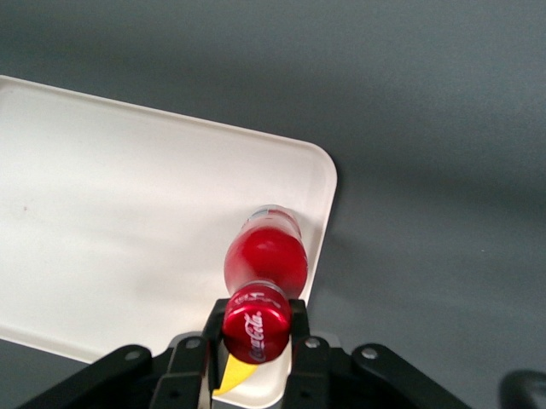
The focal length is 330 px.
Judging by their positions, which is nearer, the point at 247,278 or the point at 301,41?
the point at 247,278

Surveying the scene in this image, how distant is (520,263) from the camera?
301mm

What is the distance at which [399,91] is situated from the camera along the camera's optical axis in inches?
11.87

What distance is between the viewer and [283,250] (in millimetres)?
179

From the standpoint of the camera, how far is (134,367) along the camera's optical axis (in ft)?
0.33

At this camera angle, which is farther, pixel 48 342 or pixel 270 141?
pixel 48 342

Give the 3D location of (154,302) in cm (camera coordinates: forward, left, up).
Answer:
(32.6, 12.2, -9.8)

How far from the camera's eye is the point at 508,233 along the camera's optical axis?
30.0cm

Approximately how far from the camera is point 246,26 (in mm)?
309

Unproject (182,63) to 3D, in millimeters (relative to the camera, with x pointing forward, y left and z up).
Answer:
(314, 90, 136)

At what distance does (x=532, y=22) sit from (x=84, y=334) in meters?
0.52

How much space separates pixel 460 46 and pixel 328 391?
32.8cm

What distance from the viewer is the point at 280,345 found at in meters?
0.12

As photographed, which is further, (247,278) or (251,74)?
(251,74)

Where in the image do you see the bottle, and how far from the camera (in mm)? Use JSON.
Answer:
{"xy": [265, 260], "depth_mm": 172}

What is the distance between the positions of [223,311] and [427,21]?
31.1 cm

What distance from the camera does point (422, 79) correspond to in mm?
300

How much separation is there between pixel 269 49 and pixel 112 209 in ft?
0.71
